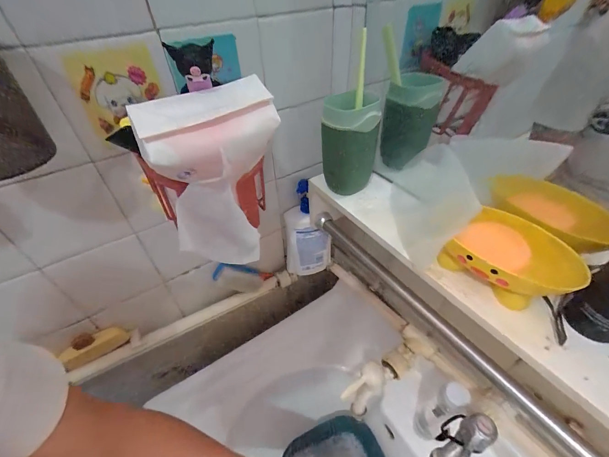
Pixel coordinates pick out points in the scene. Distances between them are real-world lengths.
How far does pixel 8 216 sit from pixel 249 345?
41.9 cm

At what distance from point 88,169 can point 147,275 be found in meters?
0.175

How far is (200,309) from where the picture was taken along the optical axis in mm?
520

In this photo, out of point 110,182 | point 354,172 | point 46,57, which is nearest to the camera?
point 46,57

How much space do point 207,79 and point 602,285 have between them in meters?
0.340

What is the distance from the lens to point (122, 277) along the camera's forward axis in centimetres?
40.8

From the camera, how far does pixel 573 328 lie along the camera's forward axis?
241 millimetres

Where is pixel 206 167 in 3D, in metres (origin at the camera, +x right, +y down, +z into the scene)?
(-0.076, -0.047, 0.225)

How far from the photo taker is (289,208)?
1.752ft

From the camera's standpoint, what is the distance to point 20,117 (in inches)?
8.68

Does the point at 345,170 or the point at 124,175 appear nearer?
the point at 124,175

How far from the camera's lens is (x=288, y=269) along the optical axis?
0.582 m

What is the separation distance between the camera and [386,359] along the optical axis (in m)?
0.446

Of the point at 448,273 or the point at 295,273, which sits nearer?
the point at 448,273

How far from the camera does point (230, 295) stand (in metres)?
0.535

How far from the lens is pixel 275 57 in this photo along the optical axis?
57.6 cm

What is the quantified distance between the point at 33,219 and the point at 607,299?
0.542m

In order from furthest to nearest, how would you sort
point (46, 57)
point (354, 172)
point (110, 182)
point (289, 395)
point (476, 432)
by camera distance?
1. point (289, 395)
2. point (354, 172)
3. point (110, 182)
4. point (476, 432)
5. point (46, 57)

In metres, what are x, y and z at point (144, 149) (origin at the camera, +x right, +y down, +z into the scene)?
(-0.114, -0.056, 0.208)

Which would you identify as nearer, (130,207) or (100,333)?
(130,207)

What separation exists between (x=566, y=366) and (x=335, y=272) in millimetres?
422

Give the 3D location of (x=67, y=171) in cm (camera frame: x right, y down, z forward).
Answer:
(-25.5, -6.1, 31.2)

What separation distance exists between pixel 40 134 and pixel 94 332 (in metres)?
0.303
